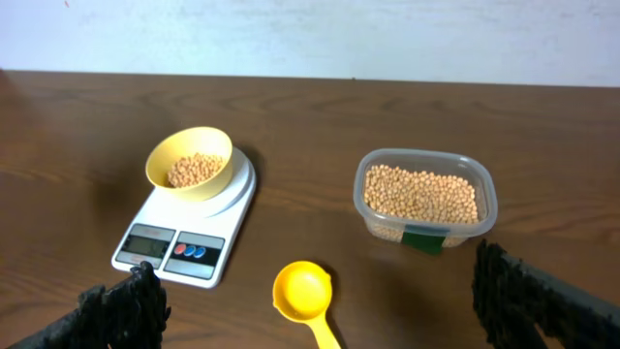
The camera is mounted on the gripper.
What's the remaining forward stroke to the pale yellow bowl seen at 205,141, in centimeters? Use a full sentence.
Only counting the approach direction, the pale yellow bowl seen at 205,141 is forward of the fingertip plane by 37.2 cm.

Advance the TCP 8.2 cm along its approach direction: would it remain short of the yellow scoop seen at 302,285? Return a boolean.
True

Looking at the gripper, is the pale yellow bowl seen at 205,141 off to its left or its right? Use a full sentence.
The side of the gripper that the pale yellow bowl seen at 205,141 is on is the left.

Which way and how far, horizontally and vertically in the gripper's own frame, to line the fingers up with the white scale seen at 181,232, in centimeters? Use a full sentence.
To line the gripper up with the white scale seen at 181,232 in its own frame, it should move 17.0 cm left and 17.5 cm down.

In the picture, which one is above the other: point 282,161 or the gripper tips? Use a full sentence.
In the picture, point 282,161 is above the gripper tips.

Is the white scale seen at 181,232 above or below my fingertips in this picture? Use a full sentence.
The white scale seen at 181,232 appears above the fingertips in the picture.

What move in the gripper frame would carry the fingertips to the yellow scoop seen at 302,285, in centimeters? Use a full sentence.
The hand-frame displacement from the fingertips to the yellow scoop seen at 302,285 is 0.6 cm left, 19.7 cm down and 20.4 cm forward.

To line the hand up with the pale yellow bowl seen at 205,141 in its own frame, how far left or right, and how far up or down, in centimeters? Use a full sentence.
To line the gripper up with the pale yellow bowl seen at 205,141 in its own frame, it should move 15.3 cm left and 8.0 cm down.

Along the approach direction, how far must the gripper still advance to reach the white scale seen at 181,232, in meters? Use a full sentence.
The axial distance from the jaws to the white scale seen at 181,232 is 0.276 m.

